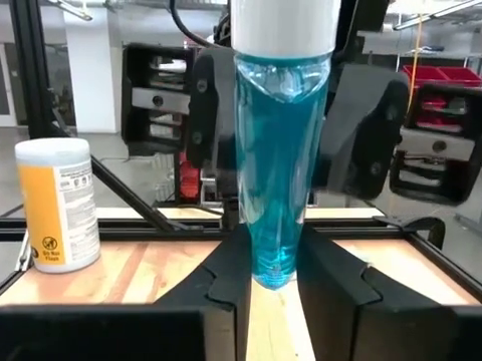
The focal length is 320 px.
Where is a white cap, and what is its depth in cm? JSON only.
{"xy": [284, 29], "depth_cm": 6.7}
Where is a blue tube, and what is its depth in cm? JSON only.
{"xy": [282, 84], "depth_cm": 7.2}
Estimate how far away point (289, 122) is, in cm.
7.6
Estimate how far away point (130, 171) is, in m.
3.91
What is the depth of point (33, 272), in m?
0.54
